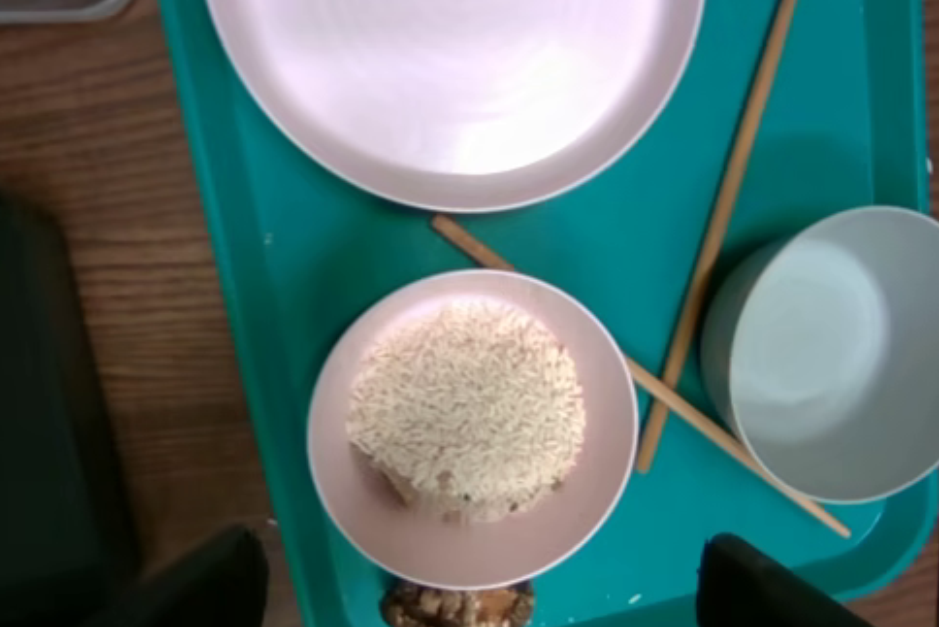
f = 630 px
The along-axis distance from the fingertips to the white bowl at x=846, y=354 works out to one hundred ninety millimetres.
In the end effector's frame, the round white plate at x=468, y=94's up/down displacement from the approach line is forty-eight millimetres up.
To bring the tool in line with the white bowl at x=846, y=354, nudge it right.
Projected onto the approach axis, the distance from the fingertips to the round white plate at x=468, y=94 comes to one hundred ninety-five millimetres.
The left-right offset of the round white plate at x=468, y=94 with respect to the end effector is six millimetres to the left.
